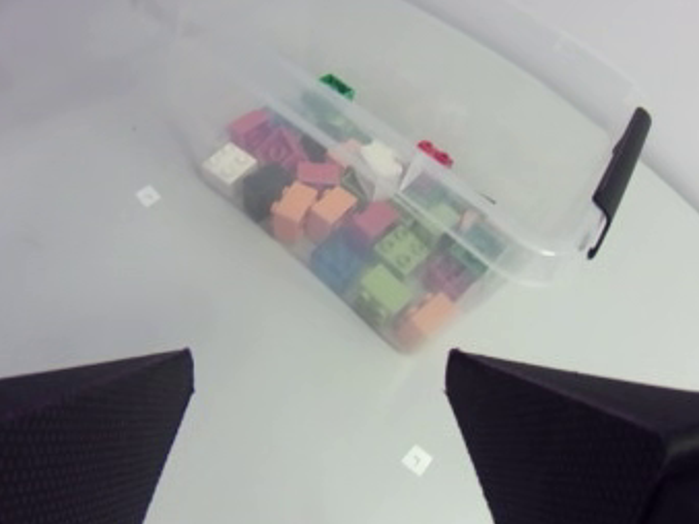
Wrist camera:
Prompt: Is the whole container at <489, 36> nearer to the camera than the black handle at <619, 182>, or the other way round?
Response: Pretty sure it's the black handle.

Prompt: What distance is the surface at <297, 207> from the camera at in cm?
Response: It's 27.9 centimeters away.

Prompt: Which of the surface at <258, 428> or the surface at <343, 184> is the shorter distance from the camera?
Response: It's the surface at <343, 184>.

